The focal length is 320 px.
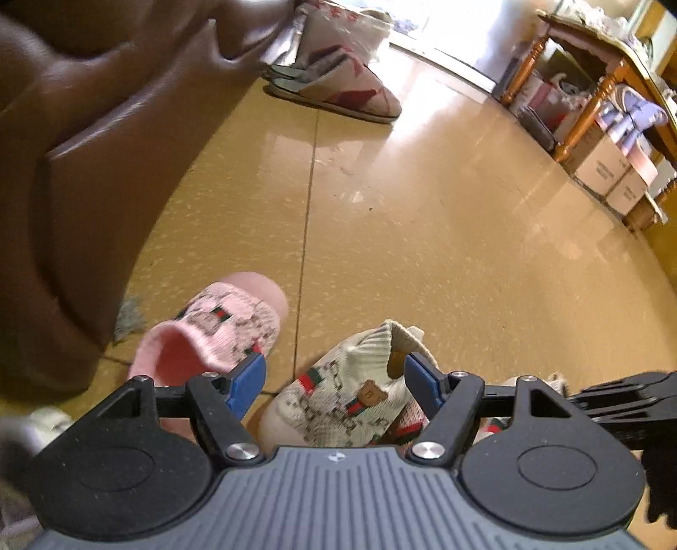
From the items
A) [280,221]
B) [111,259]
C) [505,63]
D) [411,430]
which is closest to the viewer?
[111,259]

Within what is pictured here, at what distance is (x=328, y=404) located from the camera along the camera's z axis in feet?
0.565

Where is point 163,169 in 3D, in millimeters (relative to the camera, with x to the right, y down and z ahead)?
(-134, -87, 208)

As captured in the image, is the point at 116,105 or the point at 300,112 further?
the point at 300,112

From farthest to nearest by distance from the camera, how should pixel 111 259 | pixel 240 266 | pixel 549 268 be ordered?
pixel 549 268
pixel 240 266
pixel 111 259

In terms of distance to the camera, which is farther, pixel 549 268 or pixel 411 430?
pixel 549 268

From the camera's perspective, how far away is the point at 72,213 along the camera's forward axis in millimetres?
100

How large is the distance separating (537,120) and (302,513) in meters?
1.843

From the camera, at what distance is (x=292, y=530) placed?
39 mm

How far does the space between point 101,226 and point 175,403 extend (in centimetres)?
10.8

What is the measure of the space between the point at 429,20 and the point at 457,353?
6.558 feet

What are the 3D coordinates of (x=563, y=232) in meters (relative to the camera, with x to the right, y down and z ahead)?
(0.527, -0.116, 0.596)

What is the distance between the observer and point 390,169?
1.407ft

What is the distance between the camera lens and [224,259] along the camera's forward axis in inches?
9.75

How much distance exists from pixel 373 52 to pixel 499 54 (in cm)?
162.8

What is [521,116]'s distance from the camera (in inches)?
54.21

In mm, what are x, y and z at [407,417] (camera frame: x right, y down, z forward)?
(45, 86, 188)

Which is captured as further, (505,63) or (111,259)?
(505,63)

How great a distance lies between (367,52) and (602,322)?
2.333 feet

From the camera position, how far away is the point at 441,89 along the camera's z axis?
101.1 cm

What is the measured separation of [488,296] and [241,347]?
0.286 meters

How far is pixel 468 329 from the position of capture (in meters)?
0.296

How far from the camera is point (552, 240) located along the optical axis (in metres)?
0.533
